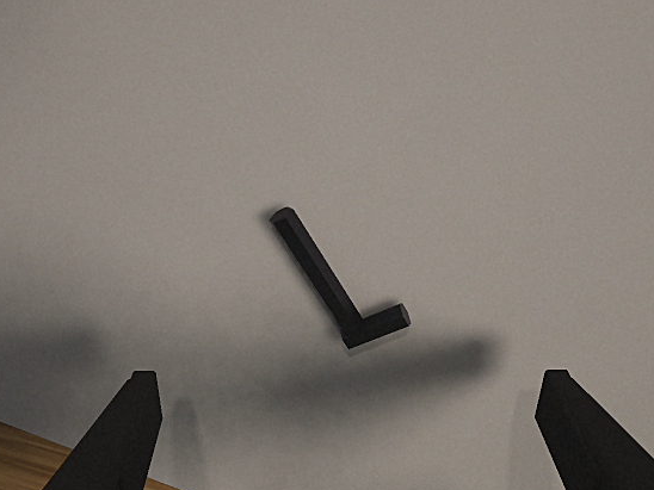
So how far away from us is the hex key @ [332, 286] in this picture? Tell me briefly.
The depth is 157 mm.
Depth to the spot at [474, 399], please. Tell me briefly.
Its depth is about 178 mm.
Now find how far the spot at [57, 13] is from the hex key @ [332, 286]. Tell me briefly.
It comes to 85 mm.
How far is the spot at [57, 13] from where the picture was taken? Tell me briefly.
Looks like 133 mm.
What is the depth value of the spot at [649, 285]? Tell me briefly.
Maybe 157 mm.
